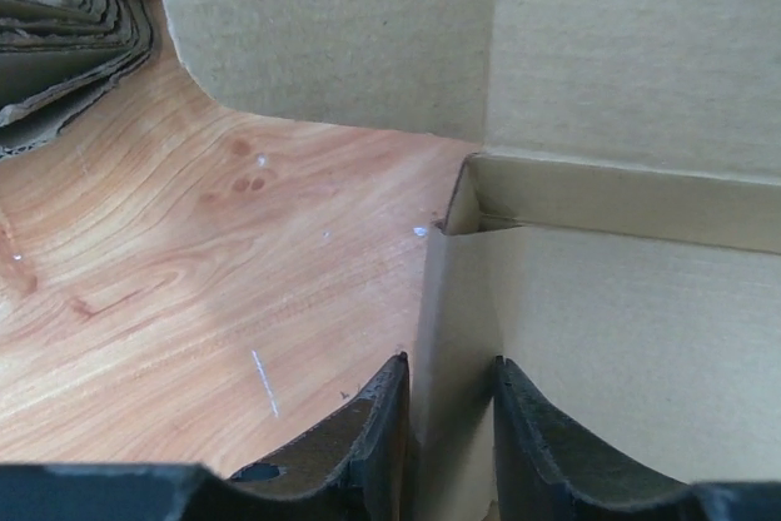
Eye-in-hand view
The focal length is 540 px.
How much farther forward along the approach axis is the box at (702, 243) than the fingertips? Estimated 0.024 m.
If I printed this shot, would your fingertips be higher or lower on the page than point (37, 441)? In the shot, the fingertips appear higher than point (37, 441).
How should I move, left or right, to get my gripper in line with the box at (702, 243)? The box at (702, 243)? right.
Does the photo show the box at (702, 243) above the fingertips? Yes.
